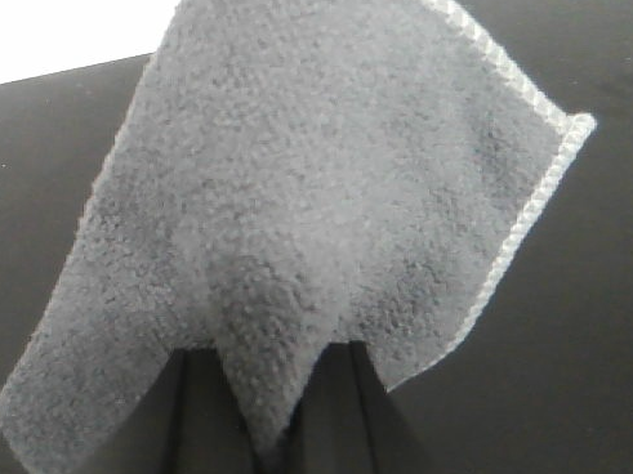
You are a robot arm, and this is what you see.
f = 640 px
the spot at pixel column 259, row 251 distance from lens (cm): 10.7
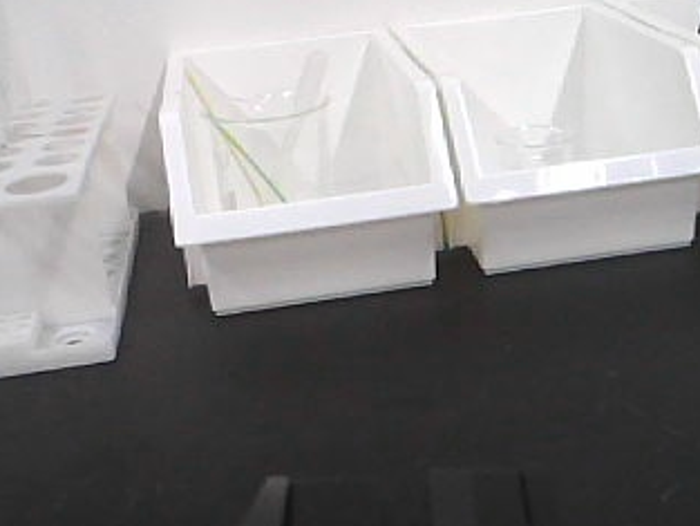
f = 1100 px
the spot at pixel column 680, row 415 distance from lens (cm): 47.8
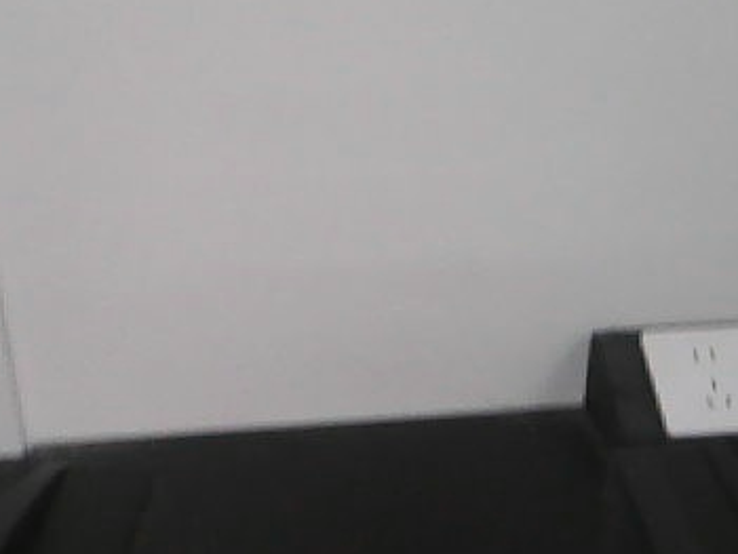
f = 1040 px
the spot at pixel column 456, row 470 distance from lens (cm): 74.1
